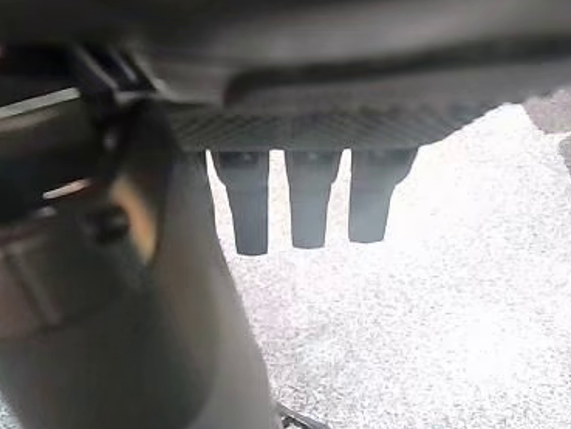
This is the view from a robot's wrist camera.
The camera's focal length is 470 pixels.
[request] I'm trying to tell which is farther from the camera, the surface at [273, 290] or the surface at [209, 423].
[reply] surface at [273, 290]
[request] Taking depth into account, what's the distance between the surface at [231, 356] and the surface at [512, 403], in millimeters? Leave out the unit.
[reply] 611
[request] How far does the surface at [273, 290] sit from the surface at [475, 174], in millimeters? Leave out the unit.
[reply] 320
